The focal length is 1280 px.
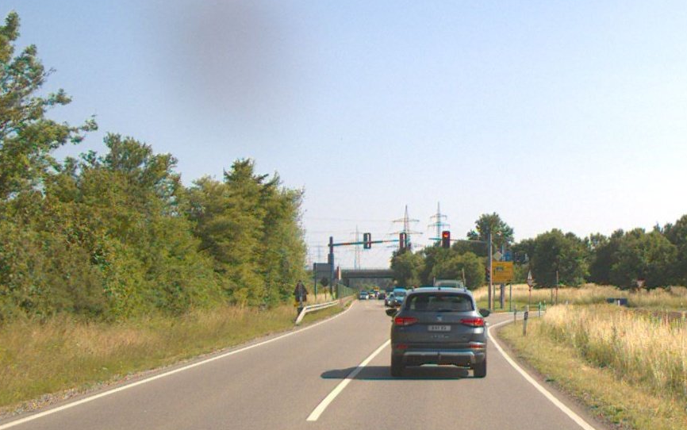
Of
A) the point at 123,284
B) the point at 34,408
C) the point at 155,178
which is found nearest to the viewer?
the point at 34,408

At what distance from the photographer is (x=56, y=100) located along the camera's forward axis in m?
28.8

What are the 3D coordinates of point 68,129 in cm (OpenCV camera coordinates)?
(-649, -191, 3129)

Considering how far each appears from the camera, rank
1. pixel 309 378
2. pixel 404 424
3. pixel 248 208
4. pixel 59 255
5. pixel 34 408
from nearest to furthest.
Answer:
pixel 404 424
pixel 34 408
pixel 309 378
pixel 59 255
pixel 248 208

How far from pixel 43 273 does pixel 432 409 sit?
1552cm

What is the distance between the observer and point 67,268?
33.1 metres

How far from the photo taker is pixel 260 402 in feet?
58.5

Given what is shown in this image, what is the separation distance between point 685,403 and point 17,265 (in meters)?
15.2

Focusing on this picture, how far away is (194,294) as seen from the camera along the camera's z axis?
4501 centimetres

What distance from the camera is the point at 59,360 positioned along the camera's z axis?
24.8 m

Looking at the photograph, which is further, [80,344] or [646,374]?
[80,344]

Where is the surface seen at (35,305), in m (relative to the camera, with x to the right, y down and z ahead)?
(-6.84, 1.94, 29.22)

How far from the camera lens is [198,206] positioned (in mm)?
60843

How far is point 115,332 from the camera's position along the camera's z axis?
3339 centimetres

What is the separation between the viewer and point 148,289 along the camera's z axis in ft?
135

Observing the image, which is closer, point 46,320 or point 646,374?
point 646,374

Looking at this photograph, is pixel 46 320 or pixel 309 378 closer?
pixel 309 378

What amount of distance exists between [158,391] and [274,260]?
54.9 m

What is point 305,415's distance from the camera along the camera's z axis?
15884mm

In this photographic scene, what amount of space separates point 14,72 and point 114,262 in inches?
287

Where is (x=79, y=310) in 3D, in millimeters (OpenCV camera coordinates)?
(-6544, 2279, 32527)

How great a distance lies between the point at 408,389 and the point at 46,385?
5.66 m

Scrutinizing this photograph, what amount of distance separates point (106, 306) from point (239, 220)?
27134 mm
